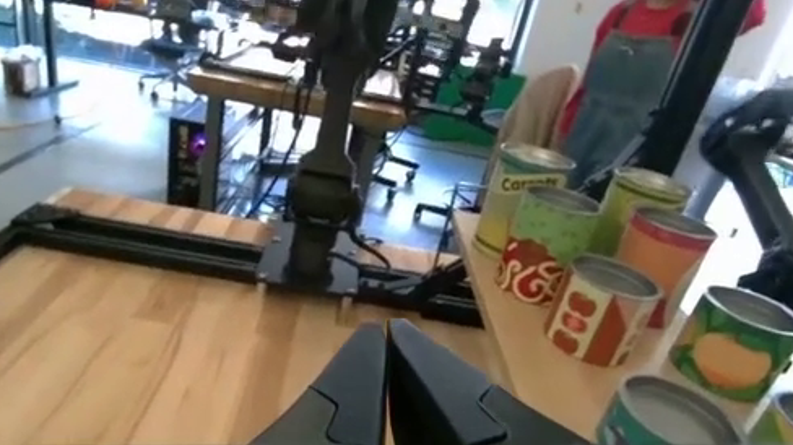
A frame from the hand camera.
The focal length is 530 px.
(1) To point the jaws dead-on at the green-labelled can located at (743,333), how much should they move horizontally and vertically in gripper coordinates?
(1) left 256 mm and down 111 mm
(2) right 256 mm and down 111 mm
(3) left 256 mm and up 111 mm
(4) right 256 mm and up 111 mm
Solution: 2
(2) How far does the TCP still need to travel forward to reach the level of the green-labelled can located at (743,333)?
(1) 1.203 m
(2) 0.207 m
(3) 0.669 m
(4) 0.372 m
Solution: 2
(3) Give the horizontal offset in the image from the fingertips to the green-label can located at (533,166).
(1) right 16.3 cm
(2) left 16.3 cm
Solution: 1
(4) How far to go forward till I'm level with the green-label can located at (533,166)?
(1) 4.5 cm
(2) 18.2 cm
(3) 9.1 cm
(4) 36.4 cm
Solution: 4
